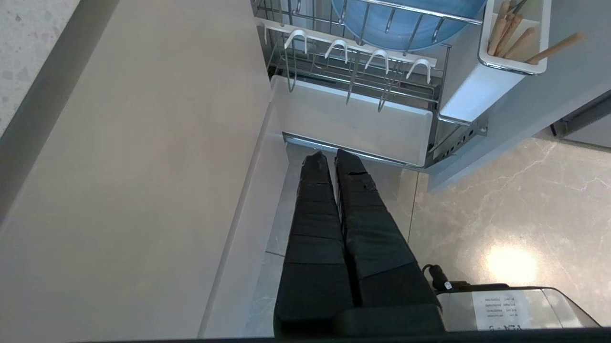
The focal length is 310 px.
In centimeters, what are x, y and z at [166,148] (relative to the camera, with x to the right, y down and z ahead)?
(-9.5, -1.9, 21.0)

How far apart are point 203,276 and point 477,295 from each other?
0.538 m

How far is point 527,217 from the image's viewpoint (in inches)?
34.45

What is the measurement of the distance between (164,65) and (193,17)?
0.044 metres

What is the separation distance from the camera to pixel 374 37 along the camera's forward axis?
1.464 ft

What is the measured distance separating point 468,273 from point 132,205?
89.9 cm

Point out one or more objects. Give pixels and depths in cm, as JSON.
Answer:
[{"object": "plate", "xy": [405, 24], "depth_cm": 42.7}, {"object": "floor", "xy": [501, 199], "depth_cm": 88.8}]

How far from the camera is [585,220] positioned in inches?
34.23

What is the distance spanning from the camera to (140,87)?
0.565ft

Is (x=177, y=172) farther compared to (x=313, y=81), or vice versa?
(x=313, y=81)

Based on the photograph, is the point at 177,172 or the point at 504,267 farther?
the point at 504,267

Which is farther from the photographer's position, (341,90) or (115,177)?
(341,90)

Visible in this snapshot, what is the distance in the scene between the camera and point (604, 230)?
86.2 centimetres

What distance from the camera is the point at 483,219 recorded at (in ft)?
2.875

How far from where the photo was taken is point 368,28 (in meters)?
0.441

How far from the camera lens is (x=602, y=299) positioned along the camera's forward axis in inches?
32.30

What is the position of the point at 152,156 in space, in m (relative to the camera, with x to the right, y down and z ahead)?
(-0.098, -0.012, 0.195)

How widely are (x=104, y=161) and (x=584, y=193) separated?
1.174 meters
